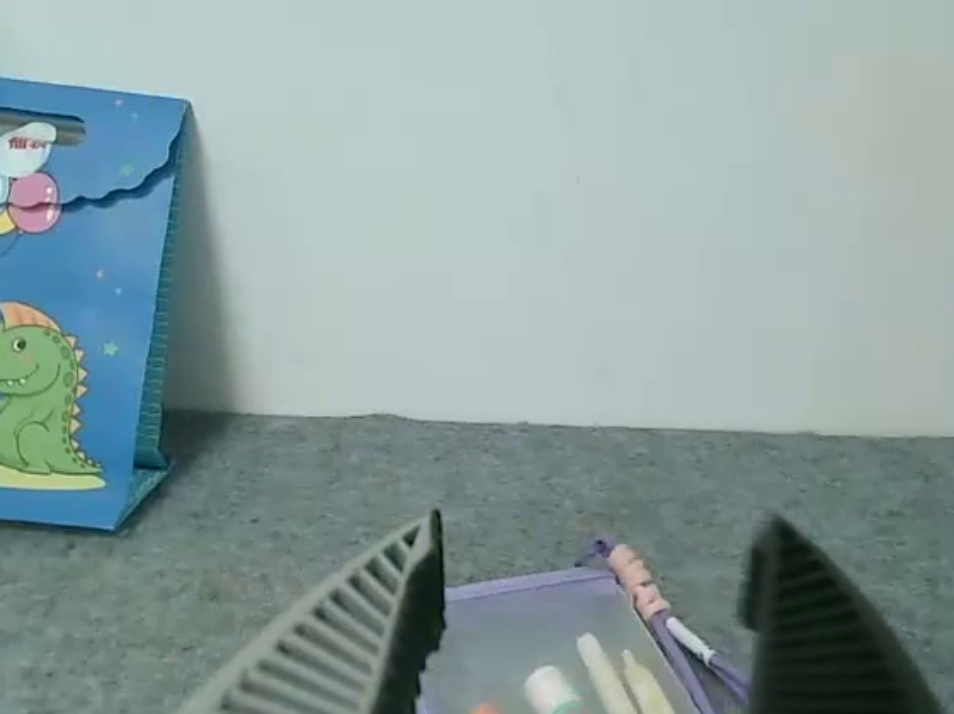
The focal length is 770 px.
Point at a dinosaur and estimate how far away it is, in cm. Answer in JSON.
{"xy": [31, 391], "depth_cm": 44.6}
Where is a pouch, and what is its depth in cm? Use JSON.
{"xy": [541, 655], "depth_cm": 38.2}
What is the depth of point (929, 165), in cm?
47.7
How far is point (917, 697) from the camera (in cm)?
8.4
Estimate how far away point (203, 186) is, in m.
0.492
